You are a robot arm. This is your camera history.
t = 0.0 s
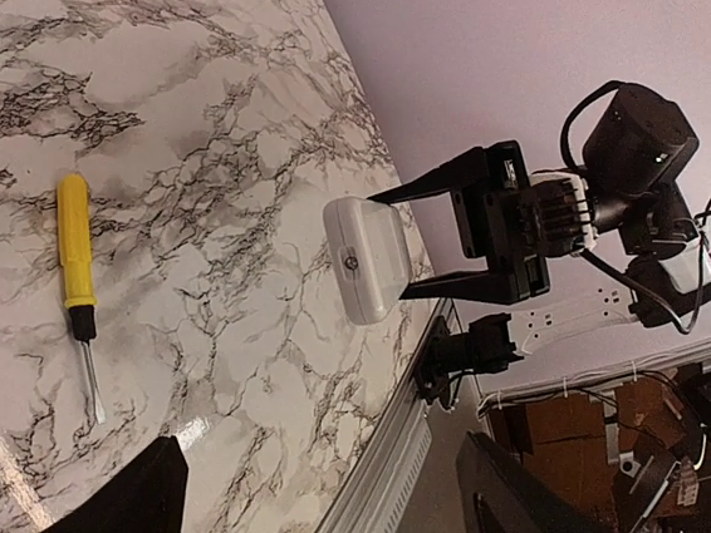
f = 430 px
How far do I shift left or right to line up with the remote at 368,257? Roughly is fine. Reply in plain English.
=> Best guess: 2 cm right.
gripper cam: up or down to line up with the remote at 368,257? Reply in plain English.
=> The gripper should go up.
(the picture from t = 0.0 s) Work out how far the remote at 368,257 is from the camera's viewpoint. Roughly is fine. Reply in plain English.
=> 17 cm from the camera.
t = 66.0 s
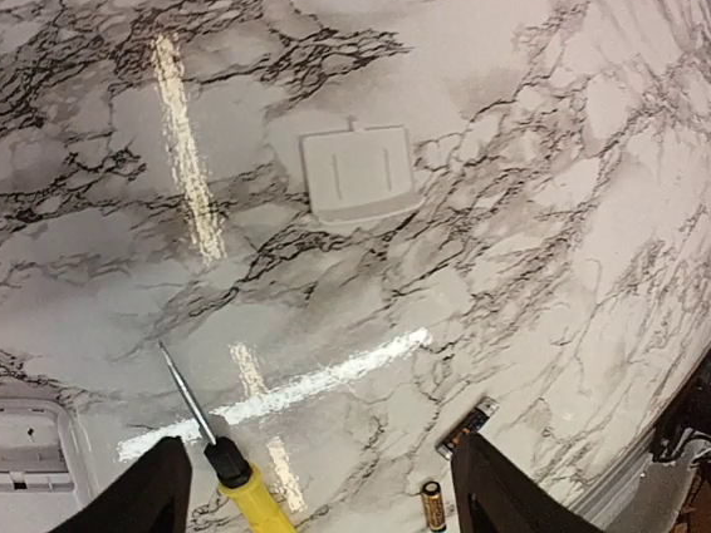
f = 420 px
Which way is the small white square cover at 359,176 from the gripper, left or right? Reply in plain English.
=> Easy: right.
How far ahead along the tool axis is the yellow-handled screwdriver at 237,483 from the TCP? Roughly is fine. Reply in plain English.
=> 3 cm forward.
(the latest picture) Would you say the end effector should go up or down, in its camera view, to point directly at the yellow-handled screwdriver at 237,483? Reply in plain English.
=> Move the hand down.
